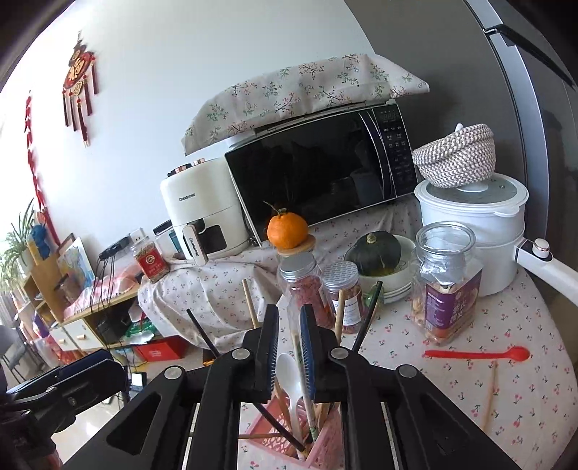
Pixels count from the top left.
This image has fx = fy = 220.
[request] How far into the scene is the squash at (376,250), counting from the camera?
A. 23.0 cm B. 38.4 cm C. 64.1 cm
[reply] B.
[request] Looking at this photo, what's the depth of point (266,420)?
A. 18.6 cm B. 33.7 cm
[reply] A.
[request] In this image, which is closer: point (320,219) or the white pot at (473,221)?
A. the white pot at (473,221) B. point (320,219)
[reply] A.
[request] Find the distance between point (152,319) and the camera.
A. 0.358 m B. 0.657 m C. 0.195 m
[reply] B.
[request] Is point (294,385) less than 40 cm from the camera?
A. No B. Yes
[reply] B.
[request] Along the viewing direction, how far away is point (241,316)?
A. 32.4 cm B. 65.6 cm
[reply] B.
